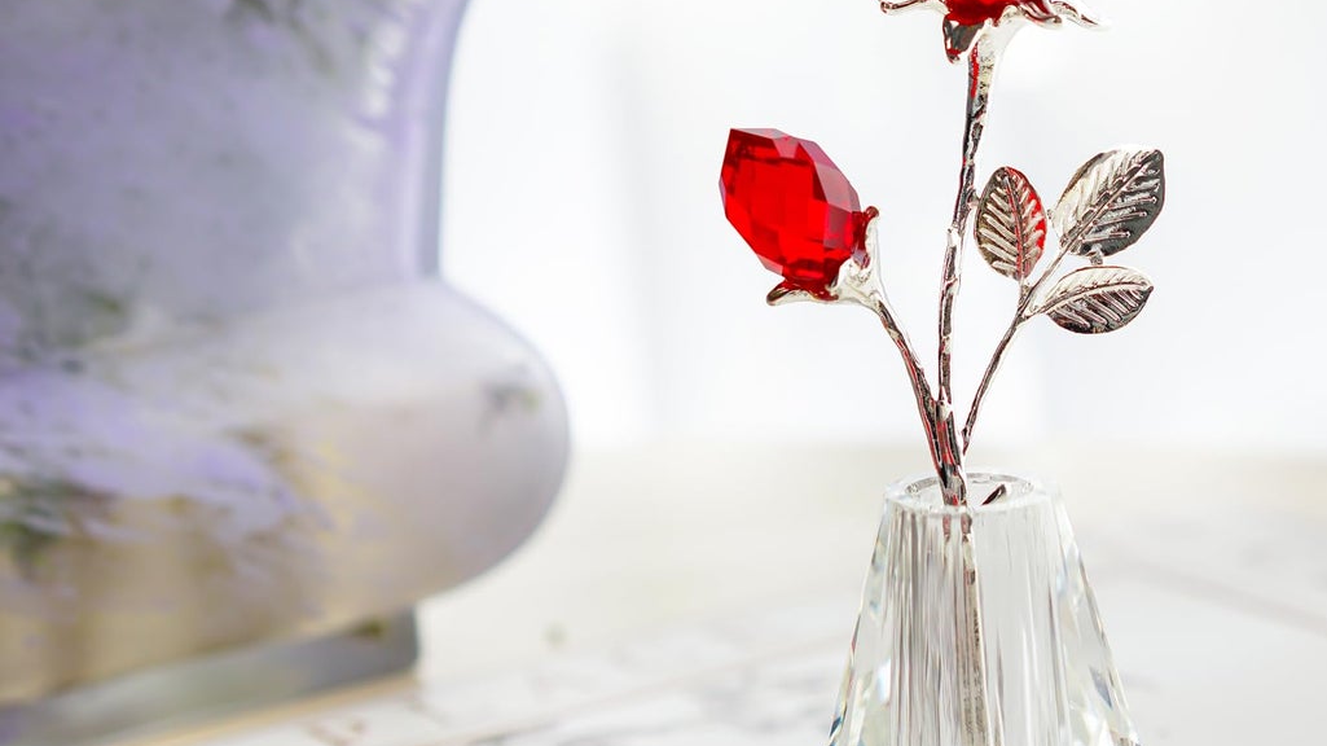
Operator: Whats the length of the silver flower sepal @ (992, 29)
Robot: ~1.2 inches
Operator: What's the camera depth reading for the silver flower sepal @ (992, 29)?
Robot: ~17.8 inches
